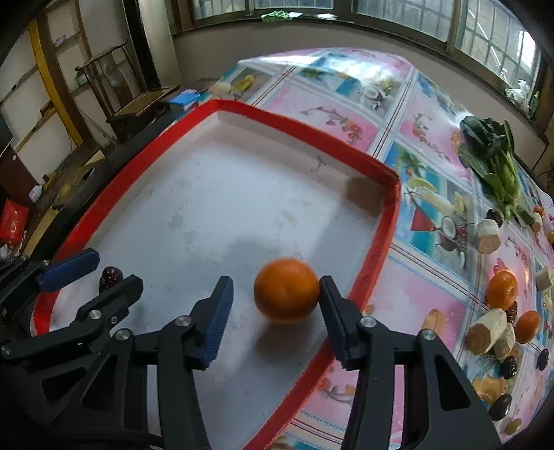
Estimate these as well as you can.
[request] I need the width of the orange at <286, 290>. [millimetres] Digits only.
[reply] 34
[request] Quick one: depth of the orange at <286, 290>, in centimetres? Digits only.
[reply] 9.8
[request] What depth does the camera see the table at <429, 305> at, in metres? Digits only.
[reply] 0.116
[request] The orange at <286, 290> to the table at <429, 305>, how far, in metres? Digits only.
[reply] 0.110
